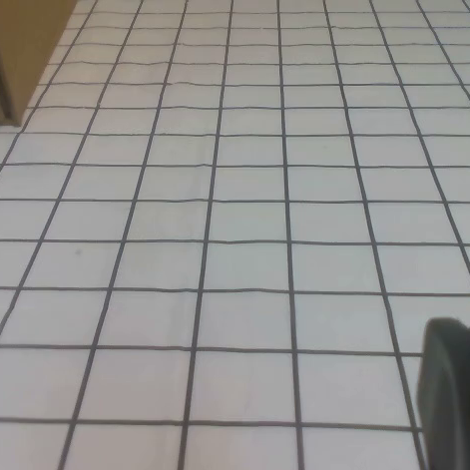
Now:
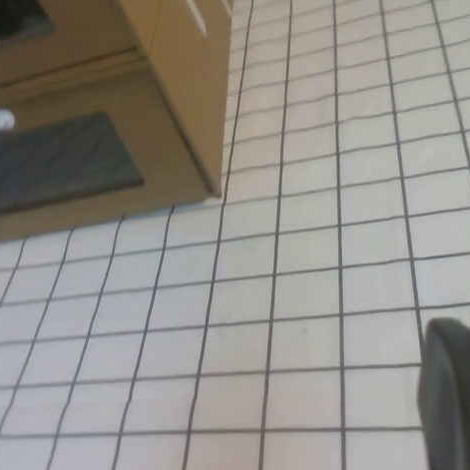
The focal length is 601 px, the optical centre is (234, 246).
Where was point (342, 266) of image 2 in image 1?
[137, 200]
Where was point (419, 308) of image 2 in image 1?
[208, 242]
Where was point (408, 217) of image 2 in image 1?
[215, 166]
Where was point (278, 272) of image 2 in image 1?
[64, 198]
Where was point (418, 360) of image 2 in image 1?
[195, 286]
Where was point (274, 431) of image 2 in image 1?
[8, 347]
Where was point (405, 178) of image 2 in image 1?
[220, 136]
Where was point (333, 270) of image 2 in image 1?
[126, 202]
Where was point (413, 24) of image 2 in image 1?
[256, 25]
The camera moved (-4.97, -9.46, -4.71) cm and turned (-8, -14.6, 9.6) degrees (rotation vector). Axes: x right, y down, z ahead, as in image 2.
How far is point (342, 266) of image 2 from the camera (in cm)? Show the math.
Same point in image 1: (137, 200)
Lens distortion: small
With the camera's turn undone = (137, 200) rotated by (8, 14.6, -9.6) degrees = (277, 119)
Shift in y = 119 - 266 = -147 px
Pixels from centre = 119 - 246 = -127 px
Depth = (focal length × move down - pixels from centre × move ahead) / shift = (601 × (-9.46) - (-127) × (-4.71)) / (-147) = (-5685.46 - 598.17) / (-147) = -6283.63 / (-147) = 42.7 cm
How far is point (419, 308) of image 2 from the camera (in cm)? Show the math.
Same point in image 1: (208, 242)
Lens distortion: small
With the camera's turn undone = (208, 242) rotated by (8, 14.6, -9.6) degrees = (356, 148)
Shift in y = 148 - 308 = -160 px
Pixels from centre = 148 - 246 = -98 px
Depth = (focal length × move down - pixels from centre × move ahead) / shift = (601 × (-9.46) - (-98) × (-4.71)) / (-160) = (-5685.46 - 461.58) / (-160) = -6147.04 / (-160) = 38.4 cm
